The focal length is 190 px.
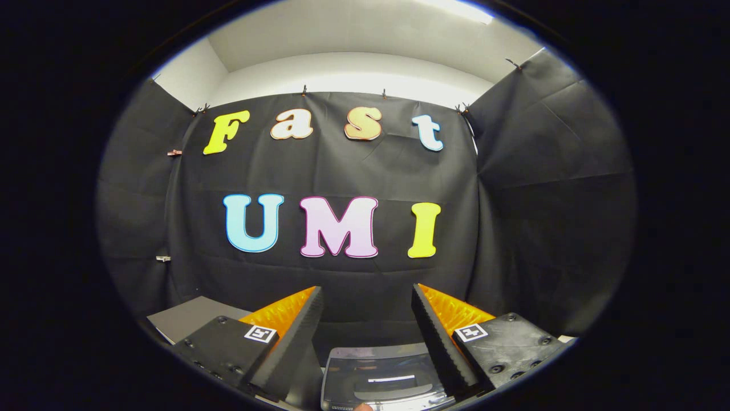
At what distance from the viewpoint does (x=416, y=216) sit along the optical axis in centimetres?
92.8

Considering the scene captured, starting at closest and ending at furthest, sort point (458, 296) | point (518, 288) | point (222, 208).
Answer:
1. point (518, 288)
2. point (222, 208)
3. point (458, 296)

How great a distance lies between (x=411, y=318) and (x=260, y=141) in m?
1.344

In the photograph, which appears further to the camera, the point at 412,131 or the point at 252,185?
the point at 412,131

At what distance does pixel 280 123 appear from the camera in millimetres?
851

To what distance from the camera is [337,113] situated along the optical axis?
931mm

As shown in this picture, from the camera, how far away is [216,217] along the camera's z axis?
2.445ft

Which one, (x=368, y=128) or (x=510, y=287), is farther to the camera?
(x=368, y=128)

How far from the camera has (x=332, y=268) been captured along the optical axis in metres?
0.838

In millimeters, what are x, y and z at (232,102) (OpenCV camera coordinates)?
(-927, -869, 781)

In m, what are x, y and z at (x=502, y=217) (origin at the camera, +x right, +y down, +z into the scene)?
(0.726, 0.024, 0.823)

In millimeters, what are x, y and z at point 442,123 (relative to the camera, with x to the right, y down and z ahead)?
(505, -707, 1067)

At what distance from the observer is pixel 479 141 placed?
3.296ft

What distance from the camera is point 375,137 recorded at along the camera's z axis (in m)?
0.954

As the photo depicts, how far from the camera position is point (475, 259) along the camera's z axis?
939 mm

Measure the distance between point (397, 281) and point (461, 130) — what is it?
120.0cm

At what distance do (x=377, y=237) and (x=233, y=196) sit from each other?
0.775 metres

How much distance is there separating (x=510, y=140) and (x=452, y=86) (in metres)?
0.893

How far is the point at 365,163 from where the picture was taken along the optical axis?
36.56 inches

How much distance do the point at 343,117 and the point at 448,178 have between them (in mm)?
727

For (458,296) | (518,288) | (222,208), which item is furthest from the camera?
(458,296)

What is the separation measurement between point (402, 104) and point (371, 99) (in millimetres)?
211

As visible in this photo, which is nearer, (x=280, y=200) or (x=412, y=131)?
(x=280, y=200)
